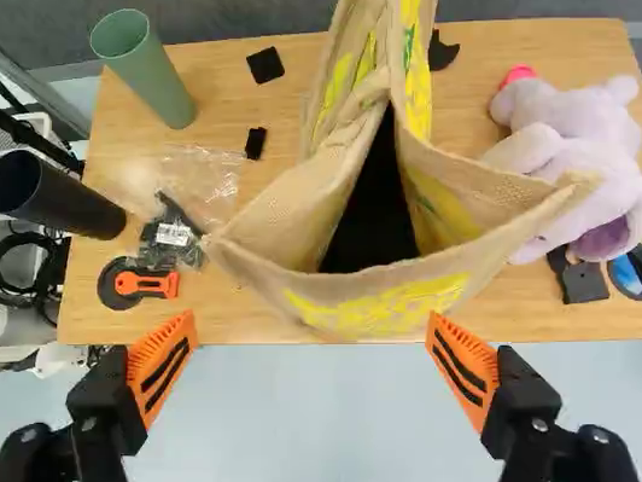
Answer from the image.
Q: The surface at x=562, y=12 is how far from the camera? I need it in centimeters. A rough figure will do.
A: 60 cm
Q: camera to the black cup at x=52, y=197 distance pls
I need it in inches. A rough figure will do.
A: 14 in
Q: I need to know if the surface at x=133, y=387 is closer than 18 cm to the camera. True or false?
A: true
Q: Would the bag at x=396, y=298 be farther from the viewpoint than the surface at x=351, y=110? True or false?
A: false
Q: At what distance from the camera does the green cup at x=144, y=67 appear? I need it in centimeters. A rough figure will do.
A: 41 cm
